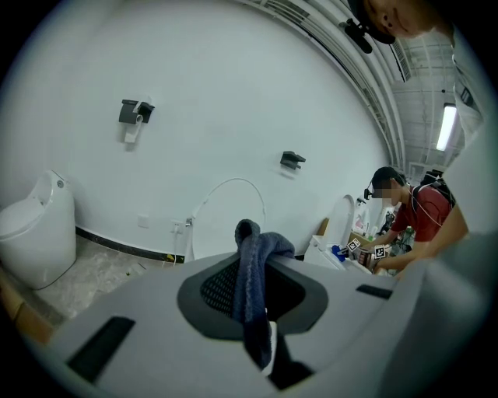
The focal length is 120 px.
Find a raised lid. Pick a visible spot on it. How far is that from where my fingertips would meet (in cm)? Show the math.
Where the fingertips would meet: at (257, 249), depth ≈ 11.0 cm
Raised lid: at (222, 221), depth ≈ 51.6 cm
Ahead = object depth - fingertip depth = 51.6 - 11.0 = 40.6 cm
Right of the fingertips ≈ -13.2 cm
Down from the fingertips ≈ 6.5 cm
Total distance = sqrt(ahead^2 + right^2 + down^2) = sqrt(40.6^2 + (-13.2)^2 + 6.5^2) = 43.2 cm
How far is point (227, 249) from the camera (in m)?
0.535
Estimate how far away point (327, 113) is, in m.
0.940
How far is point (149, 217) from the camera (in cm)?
65.3
